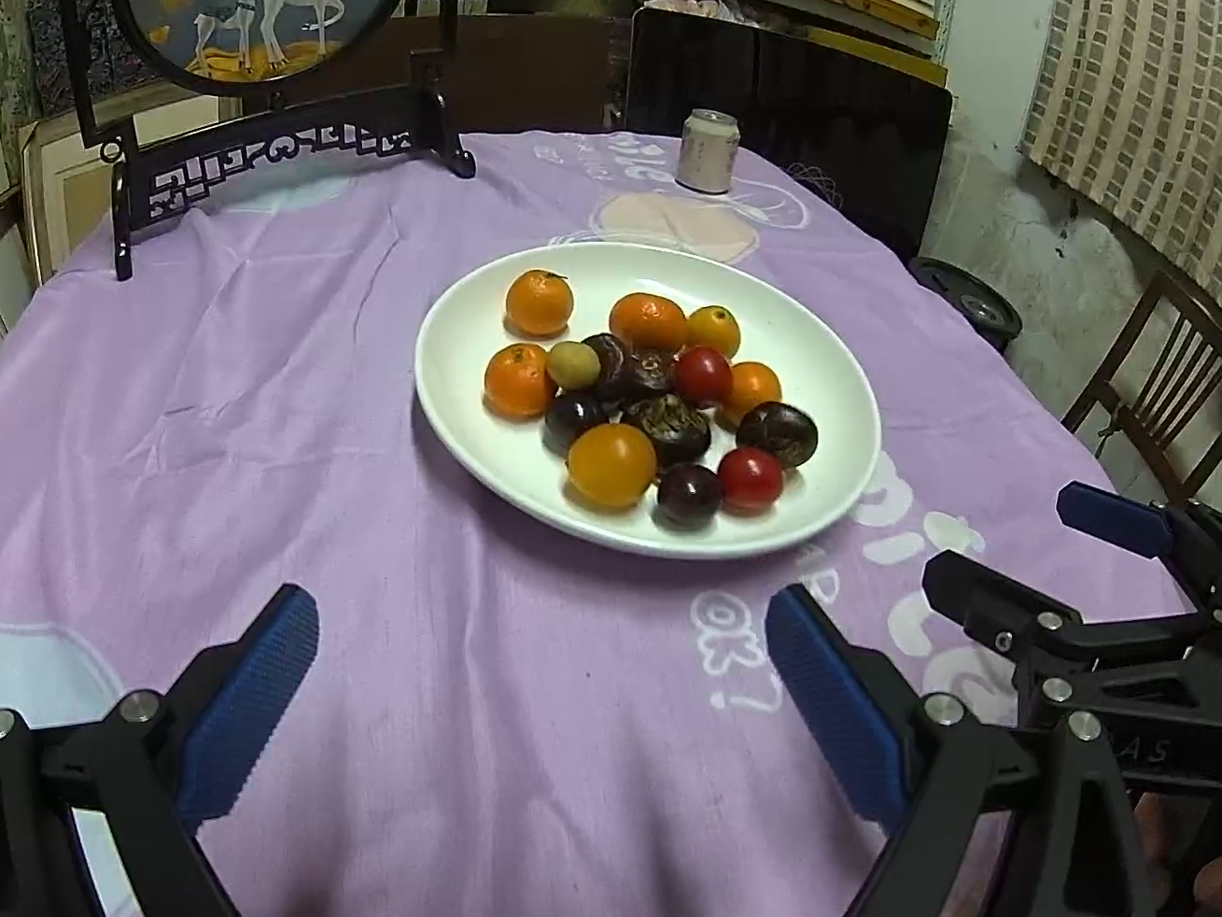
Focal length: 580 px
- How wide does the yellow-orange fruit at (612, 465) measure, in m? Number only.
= 0.04
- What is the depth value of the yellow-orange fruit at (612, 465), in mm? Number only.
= 239
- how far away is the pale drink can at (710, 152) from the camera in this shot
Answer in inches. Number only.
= 22
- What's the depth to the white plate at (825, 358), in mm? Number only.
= 326
